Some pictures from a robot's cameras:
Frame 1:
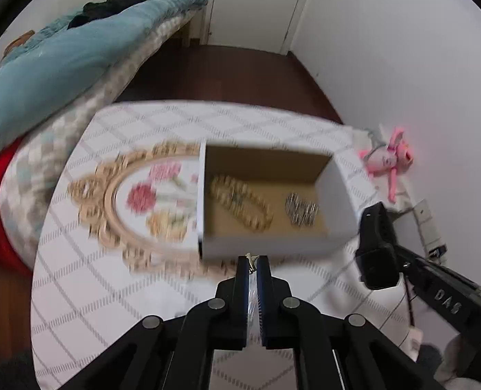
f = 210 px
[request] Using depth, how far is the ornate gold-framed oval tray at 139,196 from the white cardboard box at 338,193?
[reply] roughly 27.0 cm
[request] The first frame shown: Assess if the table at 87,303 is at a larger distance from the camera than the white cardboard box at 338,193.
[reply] no
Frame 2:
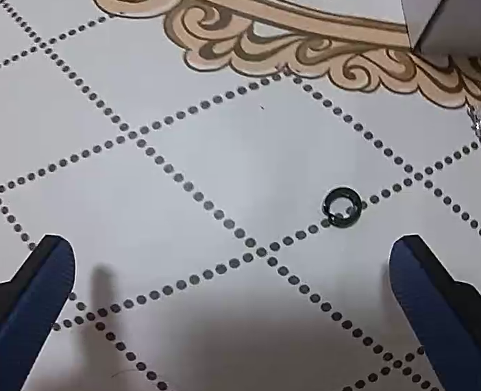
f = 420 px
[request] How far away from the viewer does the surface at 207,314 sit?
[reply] roughly 13.8 cm
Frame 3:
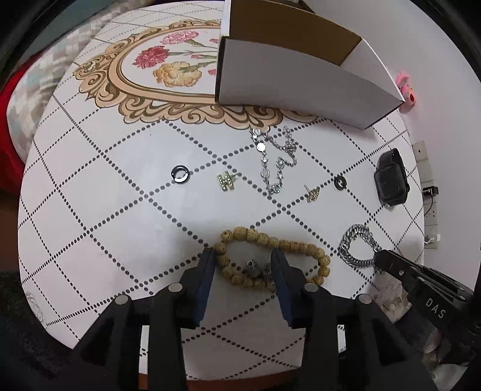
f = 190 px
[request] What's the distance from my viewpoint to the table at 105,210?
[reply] roughly 11.8 cm
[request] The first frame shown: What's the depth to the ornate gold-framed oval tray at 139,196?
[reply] roughly 26.5 cm
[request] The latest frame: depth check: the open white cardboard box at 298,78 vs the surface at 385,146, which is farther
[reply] the surface at 385,146
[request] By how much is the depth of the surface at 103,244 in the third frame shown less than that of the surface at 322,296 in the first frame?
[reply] 11.6 cm
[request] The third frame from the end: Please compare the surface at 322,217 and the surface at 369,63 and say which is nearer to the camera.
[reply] the surface at 322,217
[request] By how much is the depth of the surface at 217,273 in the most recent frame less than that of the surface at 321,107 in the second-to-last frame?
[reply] 2.5 cm
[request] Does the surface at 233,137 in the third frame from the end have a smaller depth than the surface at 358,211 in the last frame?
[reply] no
